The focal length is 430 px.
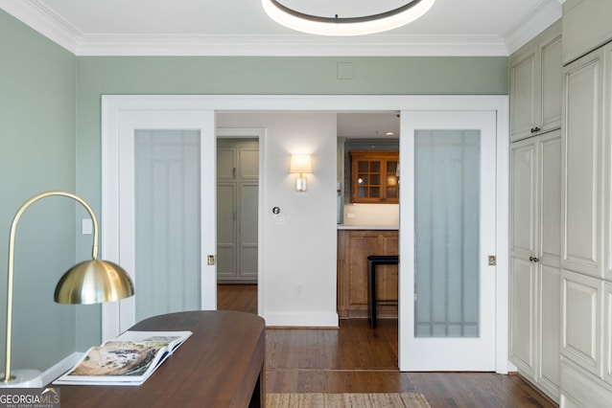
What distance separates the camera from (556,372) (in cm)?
270

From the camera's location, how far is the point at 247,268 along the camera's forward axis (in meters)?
7.06

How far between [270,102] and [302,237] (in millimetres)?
1734

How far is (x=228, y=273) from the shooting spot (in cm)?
706

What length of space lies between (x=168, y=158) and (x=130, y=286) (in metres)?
2.25

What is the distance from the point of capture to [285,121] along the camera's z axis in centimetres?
458

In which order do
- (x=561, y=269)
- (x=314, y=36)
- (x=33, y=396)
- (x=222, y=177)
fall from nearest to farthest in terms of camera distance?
(x=33, y=396), (x=561, y=269), (x=314, y=36), (x=222, y=177)

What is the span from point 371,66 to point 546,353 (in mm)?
2374

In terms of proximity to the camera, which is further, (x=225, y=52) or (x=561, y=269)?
(x=225, y=52)

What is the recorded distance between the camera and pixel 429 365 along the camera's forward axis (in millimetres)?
3372

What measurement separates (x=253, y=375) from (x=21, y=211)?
1.00 meters

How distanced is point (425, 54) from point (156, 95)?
83.1 inches

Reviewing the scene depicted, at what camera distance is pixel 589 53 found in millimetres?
2206

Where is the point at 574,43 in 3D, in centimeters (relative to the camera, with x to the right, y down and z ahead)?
(146, -87, 233)

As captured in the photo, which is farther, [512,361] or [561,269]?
[512,361]

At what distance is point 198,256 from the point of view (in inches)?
133

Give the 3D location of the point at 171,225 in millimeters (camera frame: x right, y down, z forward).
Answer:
(-1064, 170, 3389)

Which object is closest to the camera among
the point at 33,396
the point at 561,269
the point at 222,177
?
the point at 33,396

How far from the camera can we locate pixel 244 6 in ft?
9.02

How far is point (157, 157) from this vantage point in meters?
3.39

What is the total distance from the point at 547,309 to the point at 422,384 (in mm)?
1022

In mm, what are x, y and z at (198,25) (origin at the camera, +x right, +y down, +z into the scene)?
(-769, -1275, 3057)

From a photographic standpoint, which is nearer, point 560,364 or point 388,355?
point 560,364
